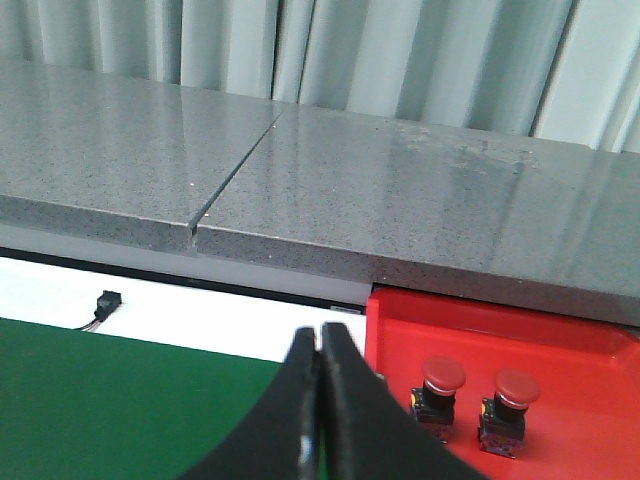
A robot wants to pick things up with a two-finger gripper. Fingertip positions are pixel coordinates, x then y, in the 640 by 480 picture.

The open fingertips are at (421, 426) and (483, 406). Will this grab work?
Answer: No

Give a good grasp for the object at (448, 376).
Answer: [[405, 380], [470, 407]]

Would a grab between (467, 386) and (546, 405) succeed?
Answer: Yes

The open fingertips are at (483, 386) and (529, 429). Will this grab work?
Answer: Yes

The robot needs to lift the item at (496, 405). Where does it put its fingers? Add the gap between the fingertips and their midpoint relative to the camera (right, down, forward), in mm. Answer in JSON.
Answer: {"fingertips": [[475, 400], [541, 413]], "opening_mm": 59, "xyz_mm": [174, 162, 453]}

